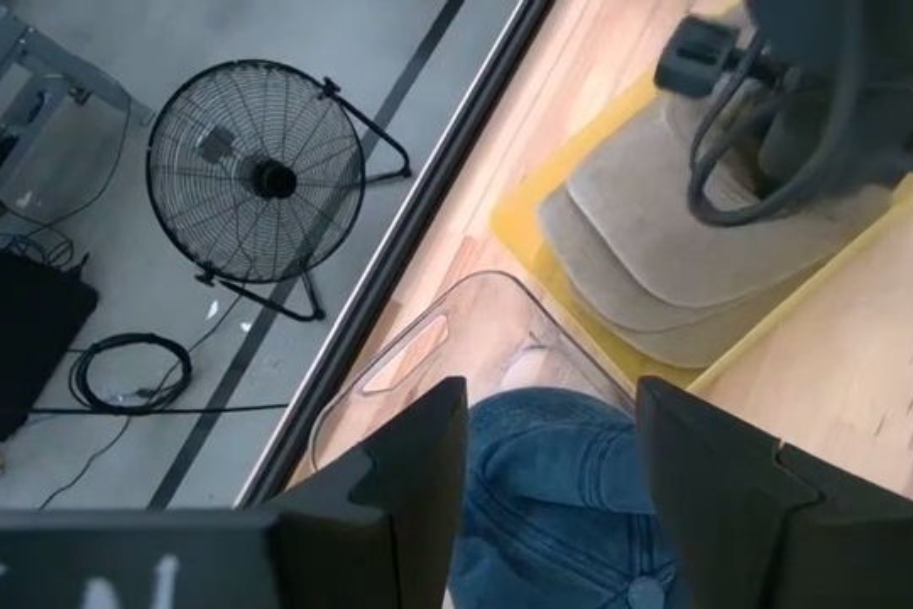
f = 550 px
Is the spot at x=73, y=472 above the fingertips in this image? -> Nope.
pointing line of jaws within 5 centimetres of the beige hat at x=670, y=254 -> nope
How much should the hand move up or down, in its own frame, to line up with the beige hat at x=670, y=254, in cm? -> The TCP, moving up or down in the gripper frame to center on the beige hat at x=670, y=254, needs to go 2.4 centimetres down.
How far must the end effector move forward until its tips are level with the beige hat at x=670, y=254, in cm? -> It's 21.8 centimetres.
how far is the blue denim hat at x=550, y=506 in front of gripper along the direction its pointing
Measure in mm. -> Looks like 141 millimetres.
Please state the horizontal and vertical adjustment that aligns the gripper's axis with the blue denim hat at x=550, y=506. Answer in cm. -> The gripper should go 1.3 centimetres right and 14.2 centimetres down.
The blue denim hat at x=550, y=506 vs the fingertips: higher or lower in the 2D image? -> The blue denim hat at x=550, y=506 is lower in the 2D image.
